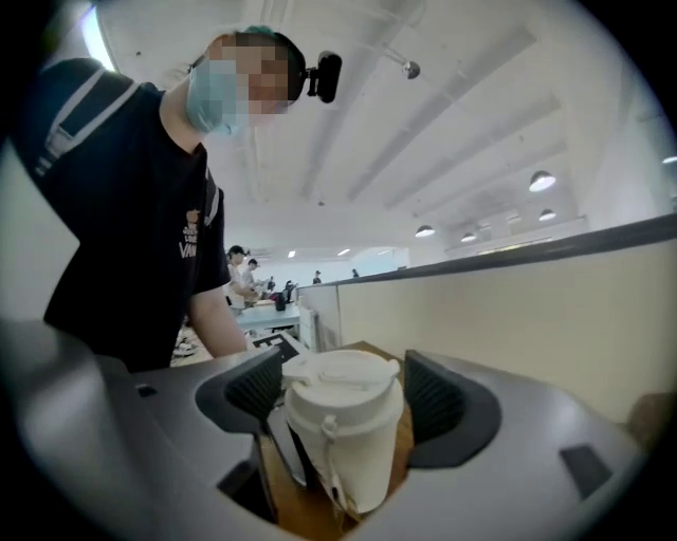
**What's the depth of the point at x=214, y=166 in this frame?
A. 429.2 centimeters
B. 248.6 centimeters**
B

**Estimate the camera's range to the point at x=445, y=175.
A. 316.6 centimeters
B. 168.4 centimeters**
A

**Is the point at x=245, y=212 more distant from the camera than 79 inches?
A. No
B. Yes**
B

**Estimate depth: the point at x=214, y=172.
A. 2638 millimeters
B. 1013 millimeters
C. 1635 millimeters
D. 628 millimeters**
A

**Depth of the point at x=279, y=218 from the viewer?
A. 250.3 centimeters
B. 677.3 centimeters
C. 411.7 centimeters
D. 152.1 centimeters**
C

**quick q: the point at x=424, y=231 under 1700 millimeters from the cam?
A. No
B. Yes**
A

